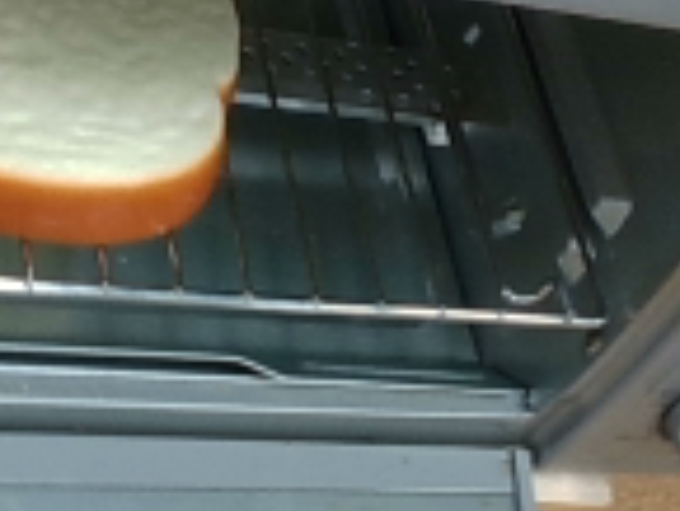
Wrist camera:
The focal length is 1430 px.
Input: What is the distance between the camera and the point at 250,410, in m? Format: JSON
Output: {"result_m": 0.384}
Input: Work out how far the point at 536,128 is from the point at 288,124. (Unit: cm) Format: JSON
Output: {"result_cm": 7.6}
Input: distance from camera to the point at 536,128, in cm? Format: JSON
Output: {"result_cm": 43.4}
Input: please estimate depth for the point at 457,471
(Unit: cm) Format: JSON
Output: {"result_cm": 42.1}
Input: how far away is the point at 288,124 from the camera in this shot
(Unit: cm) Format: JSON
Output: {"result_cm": 45.0}
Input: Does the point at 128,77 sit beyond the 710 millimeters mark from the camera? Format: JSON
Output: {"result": false}
